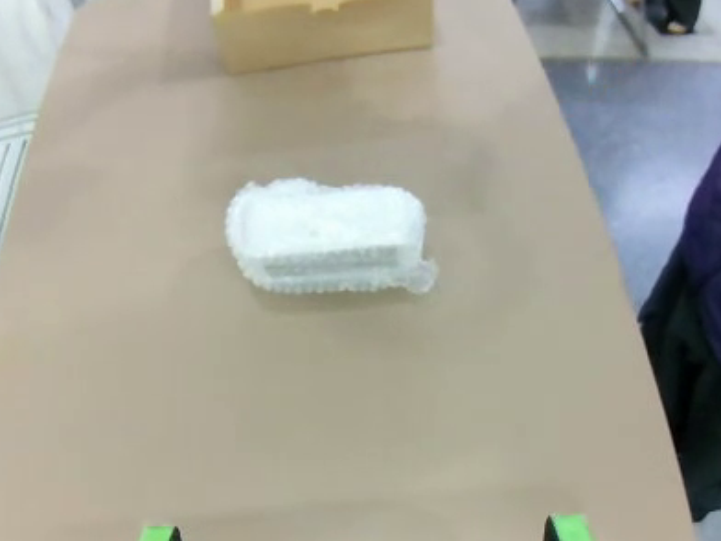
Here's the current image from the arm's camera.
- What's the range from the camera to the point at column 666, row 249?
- 170.8 cm.
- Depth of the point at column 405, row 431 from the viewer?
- 49.7 cm.
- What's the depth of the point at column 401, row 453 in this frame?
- 48.7 cm.
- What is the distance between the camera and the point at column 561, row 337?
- 53.5 cm.
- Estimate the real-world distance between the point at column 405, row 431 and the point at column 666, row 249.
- 146.6 cm.
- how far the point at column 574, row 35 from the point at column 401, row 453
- 215.8 cm.
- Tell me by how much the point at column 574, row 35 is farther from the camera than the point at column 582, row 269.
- 167.9 cm.
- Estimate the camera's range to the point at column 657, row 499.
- 45.2 cm.
